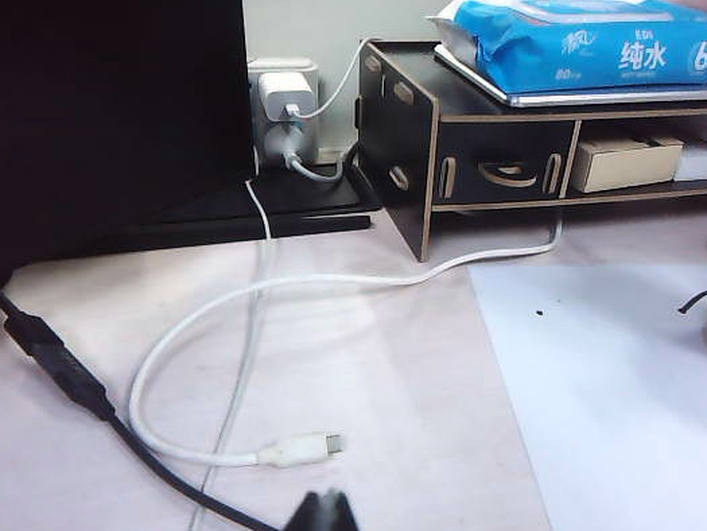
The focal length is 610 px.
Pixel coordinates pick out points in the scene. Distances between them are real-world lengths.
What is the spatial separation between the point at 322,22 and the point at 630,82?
28.7 cm

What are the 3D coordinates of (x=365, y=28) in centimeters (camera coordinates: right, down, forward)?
(1.2, -22.5, 58.4)

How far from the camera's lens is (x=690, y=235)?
49.9cm

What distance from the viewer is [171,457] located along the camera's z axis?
29.4 cm

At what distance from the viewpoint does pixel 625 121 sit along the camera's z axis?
0.486 m

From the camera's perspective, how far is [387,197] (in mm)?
515

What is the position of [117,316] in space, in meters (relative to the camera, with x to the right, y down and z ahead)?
(-0.146, 0.032, 0.391)

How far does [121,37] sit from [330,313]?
0.198 metres

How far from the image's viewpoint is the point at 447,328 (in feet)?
1.256

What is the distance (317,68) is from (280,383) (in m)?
0.348

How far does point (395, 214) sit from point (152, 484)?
28.7 cm

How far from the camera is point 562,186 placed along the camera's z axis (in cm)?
44.5

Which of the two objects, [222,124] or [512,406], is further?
[222,124]

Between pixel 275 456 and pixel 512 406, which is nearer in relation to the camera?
pixel 275 456

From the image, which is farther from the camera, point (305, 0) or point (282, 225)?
point (305, 0)

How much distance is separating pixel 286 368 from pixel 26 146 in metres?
0.178

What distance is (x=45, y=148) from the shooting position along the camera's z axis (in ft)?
1.094

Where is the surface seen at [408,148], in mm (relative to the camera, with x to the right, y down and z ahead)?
(41, -86, 451)

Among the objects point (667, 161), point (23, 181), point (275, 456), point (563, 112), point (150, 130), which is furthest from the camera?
point (667, 161)

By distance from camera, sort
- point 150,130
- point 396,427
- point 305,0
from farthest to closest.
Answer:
point 305,0 > point 150,130 > point 396,427

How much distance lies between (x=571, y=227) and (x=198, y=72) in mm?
317

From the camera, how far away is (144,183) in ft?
1.281

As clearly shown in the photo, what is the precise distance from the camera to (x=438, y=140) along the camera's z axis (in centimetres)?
40.5
